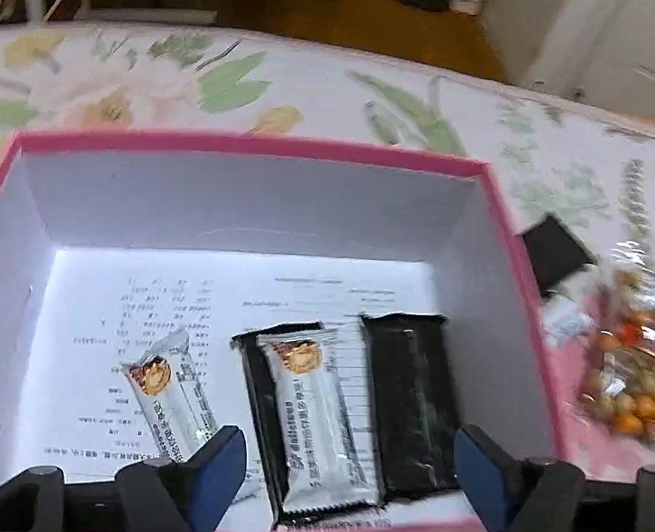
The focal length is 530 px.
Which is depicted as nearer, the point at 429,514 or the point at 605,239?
the point at 429,514

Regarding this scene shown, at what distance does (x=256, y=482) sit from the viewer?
0.273 metres

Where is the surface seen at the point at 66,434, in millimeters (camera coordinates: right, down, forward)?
(-153, 94, 270)

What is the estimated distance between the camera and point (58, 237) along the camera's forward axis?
329 millimetres

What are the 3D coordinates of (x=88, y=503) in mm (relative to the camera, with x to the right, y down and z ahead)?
(-46, 44, 86)

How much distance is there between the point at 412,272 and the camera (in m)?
0.382

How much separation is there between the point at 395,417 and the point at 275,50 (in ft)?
1.309

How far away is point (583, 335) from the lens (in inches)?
14.91

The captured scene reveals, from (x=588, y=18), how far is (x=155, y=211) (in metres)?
1.355

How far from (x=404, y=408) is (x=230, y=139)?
0.614 ft

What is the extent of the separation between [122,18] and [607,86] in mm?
1367

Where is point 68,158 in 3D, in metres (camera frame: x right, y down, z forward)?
(-0.148, -0.064, 0.275)

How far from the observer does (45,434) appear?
10.48 inches

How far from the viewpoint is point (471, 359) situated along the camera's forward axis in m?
0.312

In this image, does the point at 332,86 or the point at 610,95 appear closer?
the point at 332,86

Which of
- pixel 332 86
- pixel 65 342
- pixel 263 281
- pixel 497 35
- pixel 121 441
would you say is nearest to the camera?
pixel 121 441

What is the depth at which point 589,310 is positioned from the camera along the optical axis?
0.394 m

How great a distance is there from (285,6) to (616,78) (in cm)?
100.0

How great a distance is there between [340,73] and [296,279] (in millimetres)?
263

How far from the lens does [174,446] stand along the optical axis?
0.281 meters

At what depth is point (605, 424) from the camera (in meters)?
0.338

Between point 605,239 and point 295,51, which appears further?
point 295,51

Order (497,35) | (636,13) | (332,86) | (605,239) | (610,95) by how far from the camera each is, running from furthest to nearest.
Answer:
(497,35)
(610,95)
(636,13)
(332,86)
(605,239)
